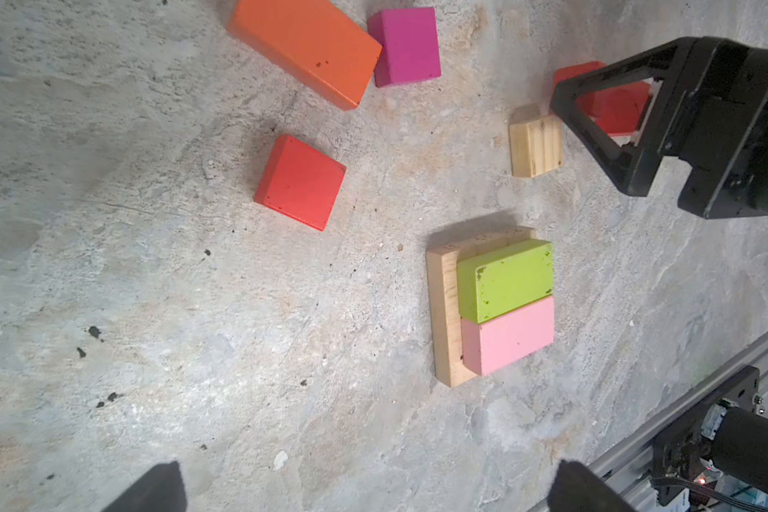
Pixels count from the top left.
Prompt: After turning the picture upside down, would the magenta cube located at column 404, row 29 end up nearer the bottom edge than the small tan block located at column 534, row 136?
Response: yes

Prompt: If the orange brick located at column 286, row 18 is handed over to where the magenta cube located at column 404, row 29 sits, which way does it travel in the image, right or left?
Response: right

Prompt: Which of the small tan block located at column 534, row 136 or the magenta cube located at column 404, row 29 would a right-to-left scan of the image pass over first?
Response: the small tan block

Prompt: If the small tan block located at column 534, row 136 were shoved sideways into the orange brick located at column 286, row 18, which side of the small tan block located at column 534, row 136 would take the hit, left or right, as the camera sees it?
Response: left

Prompt: To bring the camera into contact with one of the orange brick located at column 286, row 18 or the small tan block located at column 534, row 136, which needs less travel?
Response: the orange brick

